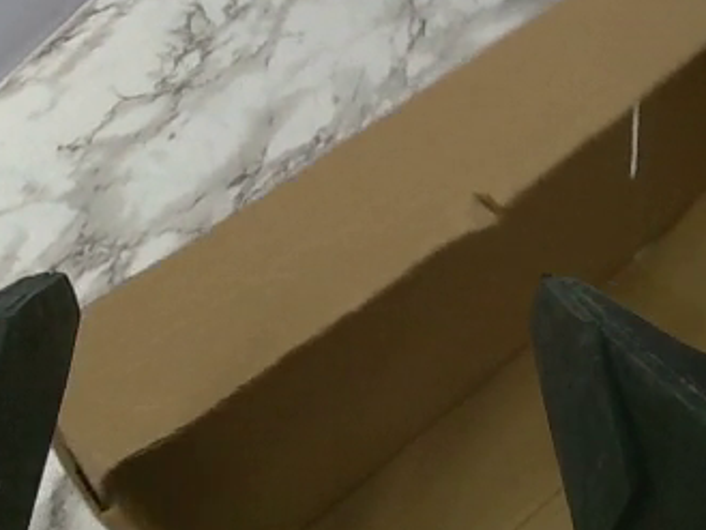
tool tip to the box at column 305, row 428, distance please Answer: approximately 19.7 centimetres
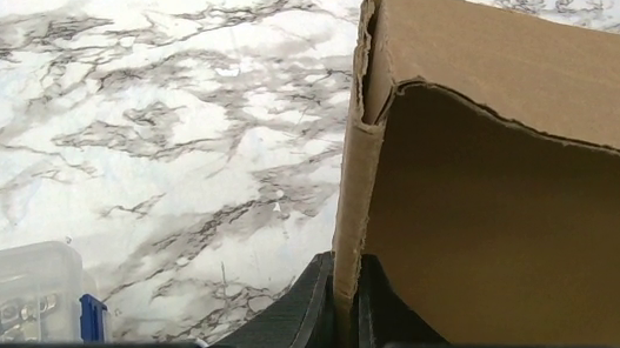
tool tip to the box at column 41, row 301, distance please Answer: approximately 16.8 centimetres
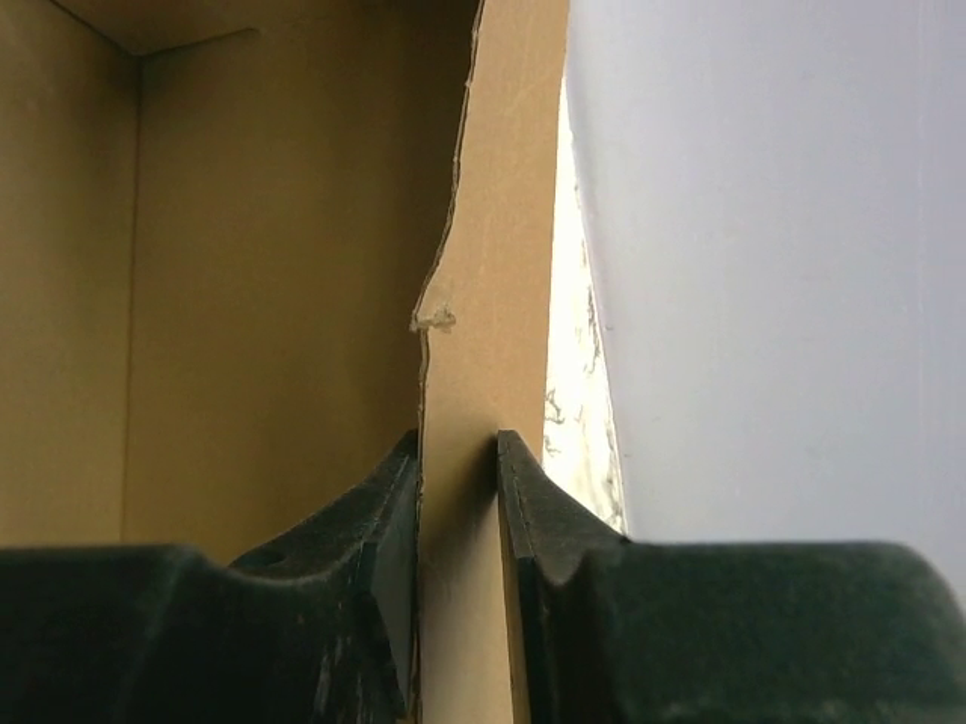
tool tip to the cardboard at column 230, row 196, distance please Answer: approximately 14.2 centimetres
